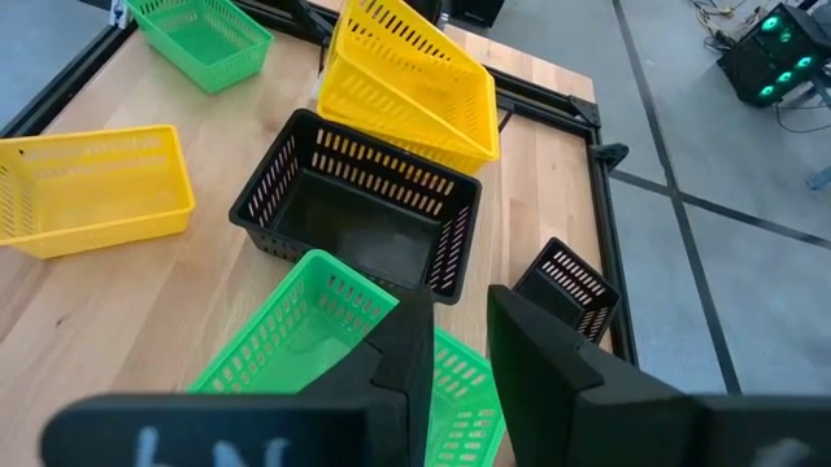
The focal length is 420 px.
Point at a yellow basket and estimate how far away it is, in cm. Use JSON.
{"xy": [96, 193], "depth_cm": 44.1}
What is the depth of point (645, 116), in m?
2.495
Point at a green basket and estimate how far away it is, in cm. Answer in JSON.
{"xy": [200, 31], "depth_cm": 61.0}
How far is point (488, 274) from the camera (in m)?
0.544
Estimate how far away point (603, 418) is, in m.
0.052
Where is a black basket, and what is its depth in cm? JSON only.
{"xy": [342, 195], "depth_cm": 35.9}
